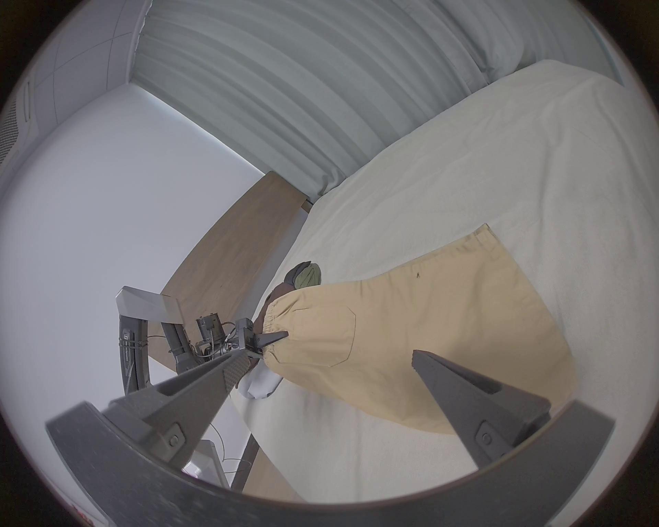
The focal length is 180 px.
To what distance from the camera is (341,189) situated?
3.646ft

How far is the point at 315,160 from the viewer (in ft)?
3.965

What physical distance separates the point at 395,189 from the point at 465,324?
1.648 ft

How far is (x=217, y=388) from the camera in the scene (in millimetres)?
62

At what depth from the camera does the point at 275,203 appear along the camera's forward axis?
50.38 inches

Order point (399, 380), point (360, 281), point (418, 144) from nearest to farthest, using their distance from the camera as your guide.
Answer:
point (399, 380), point (360, 281), point (418, 144)

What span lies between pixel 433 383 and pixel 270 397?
0.481 metres

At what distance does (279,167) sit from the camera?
1278 mm

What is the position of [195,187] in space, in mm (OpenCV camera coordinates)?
(-913, -530, 991)

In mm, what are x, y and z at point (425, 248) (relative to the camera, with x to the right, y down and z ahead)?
(186, -30, 318)

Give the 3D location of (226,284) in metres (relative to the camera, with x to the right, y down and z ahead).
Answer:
(-0.572, 0.112, 0.916)

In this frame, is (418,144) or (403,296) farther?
(418,144)

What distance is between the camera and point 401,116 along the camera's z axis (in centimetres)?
80.5

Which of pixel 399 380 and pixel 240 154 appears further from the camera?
pixel 240 154

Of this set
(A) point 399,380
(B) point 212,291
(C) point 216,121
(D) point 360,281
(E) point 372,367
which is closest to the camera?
(A) point 399,380

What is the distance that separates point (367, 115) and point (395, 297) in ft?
3.665

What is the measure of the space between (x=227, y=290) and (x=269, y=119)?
1.176 metres

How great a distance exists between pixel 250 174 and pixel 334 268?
1232 mm

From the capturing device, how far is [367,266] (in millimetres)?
432

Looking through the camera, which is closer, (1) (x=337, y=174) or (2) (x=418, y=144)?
(2) (x=418, y=144)

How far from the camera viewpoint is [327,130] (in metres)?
1.017

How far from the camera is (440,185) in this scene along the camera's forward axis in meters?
0.381

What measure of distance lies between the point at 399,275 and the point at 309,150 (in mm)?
1230
